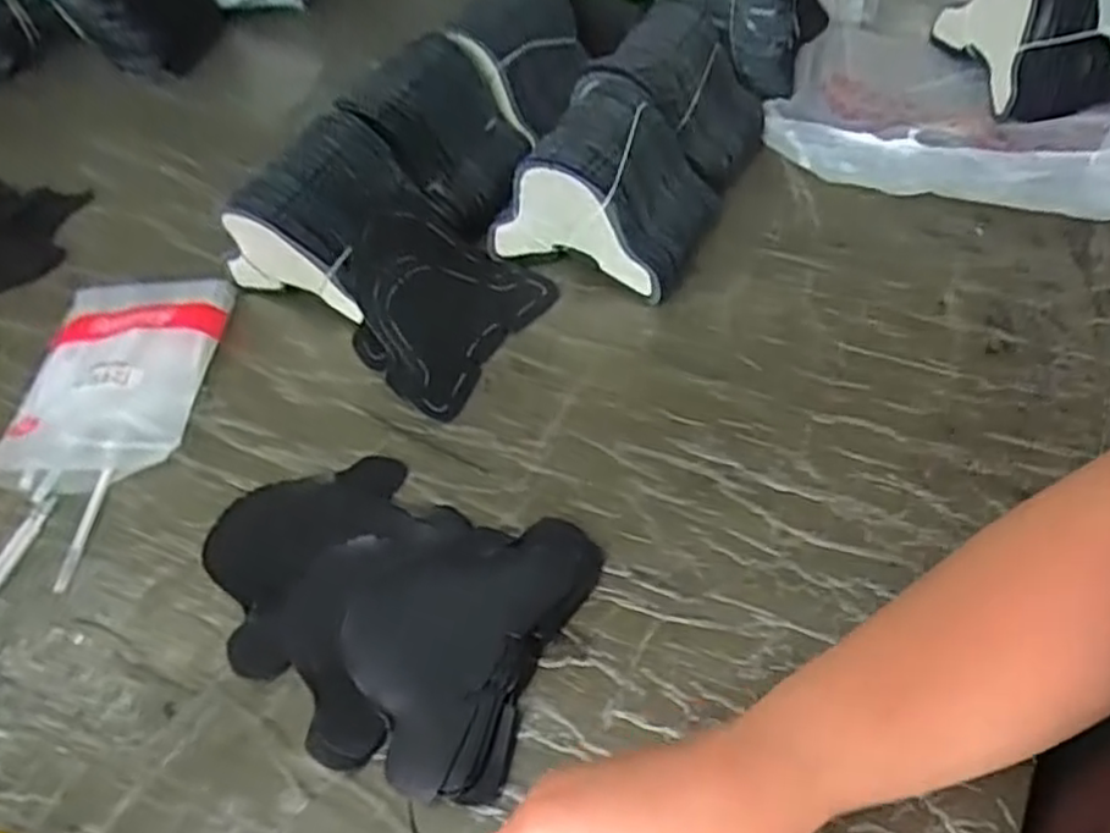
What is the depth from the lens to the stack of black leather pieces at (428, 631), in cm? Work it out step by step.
Edge pixels: (201, 548), (537, 669)
True size across the view ~ 18.8 cm
Size in pixels = sqrt((537 - 201)**2 + (669 - 548)**2) = 357 px
Focal length ~ 840 px
Depth = focal length * true size / size in pixels = 840 * 18.8 / 357 = 44.2 cm
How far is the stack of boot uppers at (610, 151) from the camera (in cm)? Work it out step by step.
Edge pixels: (673, 0), (519, 259)
True size across the view ~ 21.6 cm
Size in pixels = sqrt((673 - 519)**2 + (259 - 0)**2) = 301 px
Depth = focal length * true size / size in pixels = 840 * 21.6 / 301 = 60.3 cm
